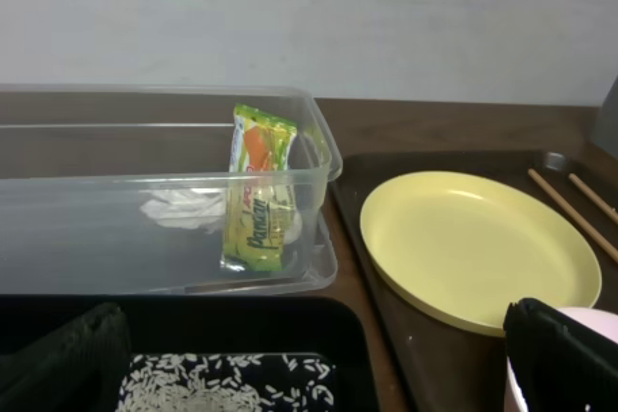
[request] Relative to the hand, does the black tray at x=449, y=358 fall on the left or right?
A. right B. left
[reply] A.
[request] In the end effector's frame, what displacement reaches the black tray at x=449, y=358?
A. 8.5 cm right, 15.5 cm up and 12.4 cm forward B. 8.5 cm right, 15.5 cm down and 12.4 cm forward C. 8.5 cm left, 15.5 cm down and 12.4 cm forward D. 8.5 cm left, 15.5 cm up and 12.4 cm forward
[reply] B.
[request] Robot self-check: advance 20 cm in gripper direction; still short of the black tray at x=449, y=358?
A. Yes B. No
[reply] B.
